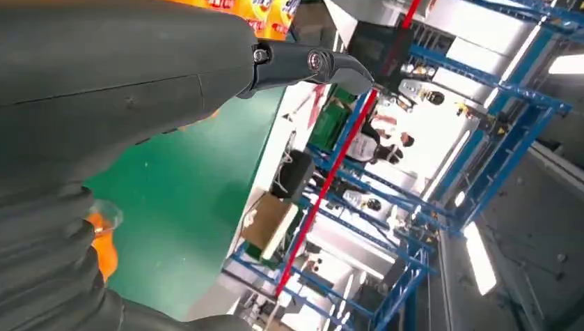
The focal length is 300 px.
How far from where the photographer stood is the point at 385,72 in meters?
1.71

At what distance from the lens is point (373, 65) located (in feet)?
5.73

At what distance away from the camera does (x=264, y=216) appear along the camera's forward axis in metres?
1.17

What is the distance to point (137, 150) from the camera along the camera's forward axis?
0.45 metres
